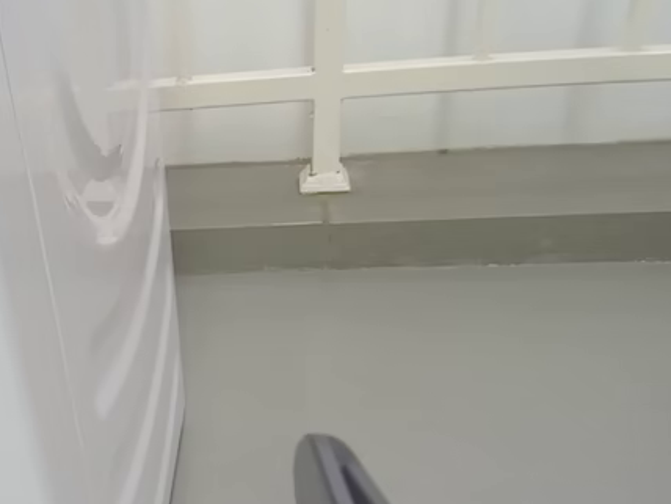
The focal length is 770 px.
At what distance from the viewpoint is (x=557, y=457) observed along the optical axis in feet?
2.807

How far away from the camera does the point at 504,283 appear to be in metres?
1.206

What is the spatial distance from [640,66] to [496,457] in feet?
2.302

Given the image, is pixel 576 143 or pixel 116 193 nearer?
pixel 116 193

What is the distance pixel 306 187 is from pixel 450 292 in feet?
0.974

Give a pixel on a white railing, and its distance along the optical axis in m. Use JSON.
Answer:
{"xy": [525, 68], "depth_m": 1.303}

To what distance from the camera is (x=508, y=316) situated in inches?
43.93

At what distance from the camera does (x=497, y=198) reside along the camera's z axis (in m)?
1.287

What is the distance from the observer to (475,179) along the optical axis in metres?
1.352

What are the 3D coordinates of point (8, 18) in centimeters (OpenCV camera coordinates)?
(-13.3, -9.8, 31.4)

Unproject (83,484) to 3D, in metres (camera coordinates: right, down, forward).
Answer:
(-0.137, 0.128, 0.402)

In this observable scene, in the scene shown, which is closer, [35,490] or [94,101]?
[35,490]

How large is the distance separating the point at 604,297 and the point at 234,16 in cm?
66.9

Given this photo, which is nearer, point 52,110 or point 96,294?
point 52,110

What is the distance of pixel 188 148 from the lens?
4.558 ft

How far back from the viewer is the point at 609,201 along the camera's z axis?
1.262 metres

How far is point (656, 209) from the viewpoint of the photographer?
1237 millimetres

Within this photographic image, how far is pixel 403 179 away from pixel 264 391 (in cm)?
53.7
